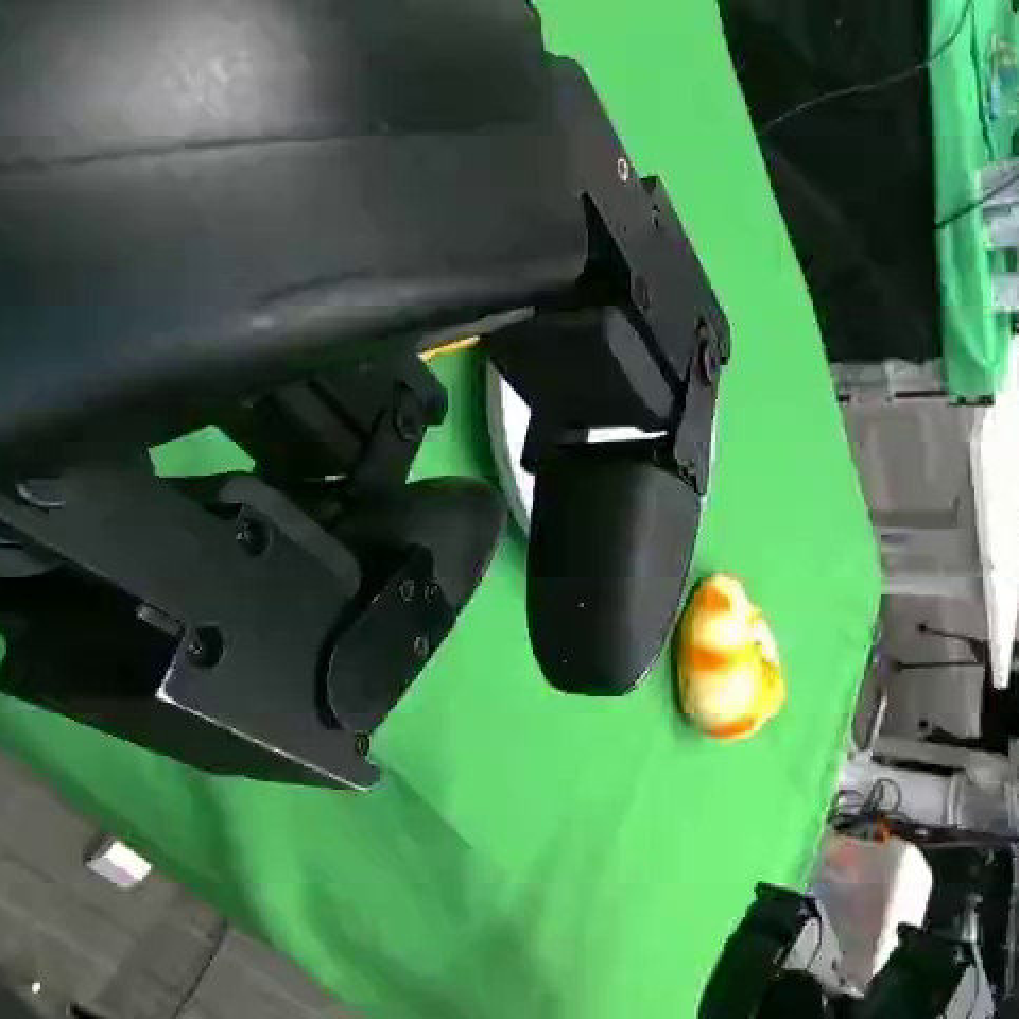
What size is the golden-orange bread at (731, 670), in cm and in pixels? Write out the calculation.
Actual size ≈ 10.0 cm
Opposite edges: (731, 578), (731, 737)
Size in the image = 737 − 578 = 159 px
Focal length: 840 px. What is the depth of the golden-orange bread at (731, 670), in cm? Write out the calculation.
Depth = focal length × actual size ÷ size in the image = 840 × 10.0 ÷ 159 = 52.8 cm
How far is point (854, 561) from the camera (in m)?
0.852
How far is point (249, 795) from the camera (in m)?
0.295
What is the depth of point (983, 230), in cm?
102.8
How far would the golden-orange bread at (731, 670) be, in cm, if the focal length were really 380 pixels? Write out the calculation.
Depth = focal length × actual size ÷ size in the image = 380 × 10.0 ÷ 159 = 23.9 cm
